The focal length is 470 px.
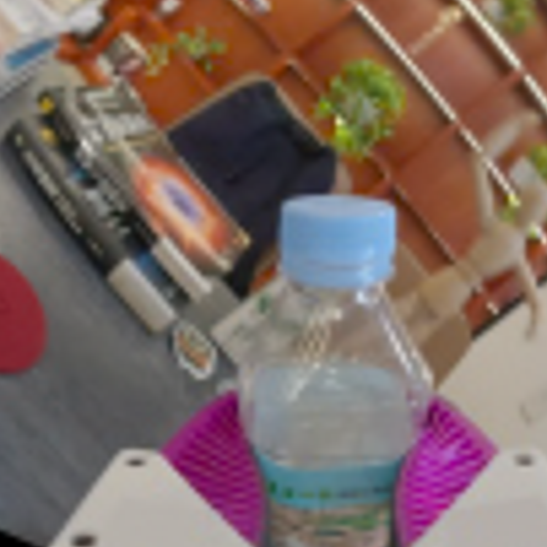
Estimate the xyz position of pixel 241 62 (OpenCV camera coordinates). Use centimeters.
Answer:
(-18.9, -109.4, 230.6)

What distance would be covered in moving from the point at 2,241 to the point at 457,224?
2.346 m

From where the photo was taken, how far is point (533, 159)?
197.5 centimetres

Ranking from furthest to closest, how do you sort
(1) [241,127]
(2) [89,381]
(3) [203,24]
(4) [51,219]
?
(3) [203,24]
(1) [241,127]
(4) [51,219]
(2) [89,381]

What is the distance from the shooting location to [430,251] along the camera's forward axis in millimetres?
2398

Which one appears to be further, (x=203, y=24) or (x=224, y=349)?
(x=203, y=24)

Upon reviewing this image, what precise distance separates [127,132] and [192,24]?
222.6 cm

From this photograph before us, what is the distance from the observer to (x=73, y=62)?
235.9 centimetres

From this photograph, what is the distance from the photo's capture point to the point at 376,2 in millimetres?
2044

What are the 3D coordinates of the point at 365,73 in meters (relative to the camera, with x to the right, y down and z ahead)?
(0.409, -0.899, 1.974)

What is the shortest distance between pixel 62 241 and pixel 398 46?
2.162 m

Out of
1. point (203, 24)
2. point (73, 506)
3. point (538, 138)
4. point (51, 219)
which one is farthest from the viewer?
point (203, 24)

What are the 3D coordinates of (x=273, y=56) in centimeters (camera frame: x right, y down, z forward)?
(-1.6, -110.8, 226.5)

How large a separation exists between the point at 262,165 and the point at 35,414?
2.702 ft

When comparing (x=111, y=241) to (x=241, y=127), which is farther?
(x=241, y=127)

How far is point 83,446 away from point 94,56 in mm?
2675

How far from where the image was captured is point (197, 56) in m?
2.284

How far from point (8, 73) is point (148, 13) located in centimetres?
232.7

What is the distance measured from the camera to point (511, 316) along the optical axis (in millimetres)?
1246

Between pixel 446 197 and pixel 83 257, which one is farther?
pixel 446 197

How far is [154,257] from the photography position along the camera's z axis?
1.276 feet

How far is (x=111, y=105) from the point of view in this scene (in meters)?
0.441

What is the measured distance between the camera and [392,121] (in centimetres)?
222.4
